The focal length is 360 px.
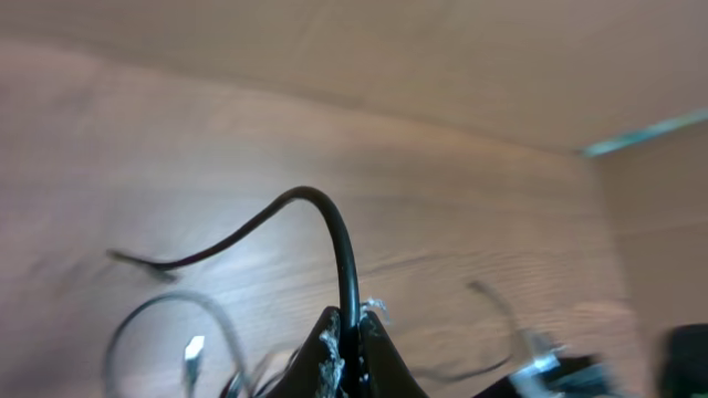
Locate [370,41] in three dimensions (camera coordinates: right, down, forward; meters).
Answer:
(0.020, -0.209, 0.474)

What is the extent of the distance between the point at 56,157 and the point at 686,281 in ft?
3.813

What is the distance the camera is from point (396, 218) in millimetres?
597

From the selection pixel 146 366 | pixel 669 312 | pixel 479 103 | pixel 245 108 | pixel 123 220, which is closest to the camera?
pixel 146 366

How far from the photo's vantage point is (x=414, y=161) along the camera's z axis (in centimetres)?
65.0

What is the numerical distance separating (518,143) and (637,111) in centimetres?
23.7

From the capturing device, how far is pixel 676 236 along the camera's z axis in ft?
2.663

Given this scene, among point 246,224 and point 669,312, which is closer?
point 246,224

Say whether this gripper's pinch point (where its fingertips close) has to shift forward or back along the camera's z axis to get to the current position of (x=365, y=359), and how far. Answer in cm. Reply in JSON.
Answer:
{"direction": "back", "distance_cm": 2.9}

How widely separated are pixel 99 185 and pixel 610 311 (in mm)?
1016

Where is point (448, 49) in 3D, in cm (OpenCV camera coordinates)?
(13.1, -21.2, 50.3)

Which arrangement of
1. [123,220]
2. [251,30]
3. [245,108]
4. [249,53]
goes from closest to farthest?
[123,220]
[251,30]
[249,53]
[245,108]

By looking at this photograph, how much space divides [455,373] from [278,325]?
0.305 m

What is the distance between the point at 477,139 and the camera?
75.6cm

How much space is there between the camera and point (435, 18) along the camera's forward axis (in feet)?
1.453

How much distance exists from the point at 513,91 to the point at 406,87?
20.0 centimetres

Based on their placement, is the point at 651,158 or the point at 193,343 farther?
the point at 651,158

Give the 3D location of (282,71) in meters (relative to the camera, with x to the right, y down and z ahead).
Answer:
(-0.104, -0.184, 0.514)

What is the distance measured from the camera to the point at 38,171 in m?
0.380

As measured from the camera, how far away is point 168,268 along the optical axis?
1.362 ft

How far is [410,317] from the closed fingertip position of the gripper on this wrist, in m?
0.494

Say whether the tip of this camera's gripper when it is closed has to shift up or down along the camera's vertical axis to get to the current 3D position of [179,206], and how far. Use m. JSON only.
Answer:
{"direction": "up", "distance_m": 0.026}

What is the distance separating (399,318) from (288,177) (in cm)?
27.2

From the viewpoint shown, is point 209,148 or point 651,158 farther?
point 651,158

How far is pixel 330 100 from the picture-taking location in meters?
0.593

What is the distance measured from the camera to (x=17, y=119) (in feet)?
1.255

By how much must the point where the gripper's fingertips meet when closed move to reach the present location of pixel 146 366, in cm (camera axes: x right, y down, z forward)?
(-22.2, 14.5, 28.5)
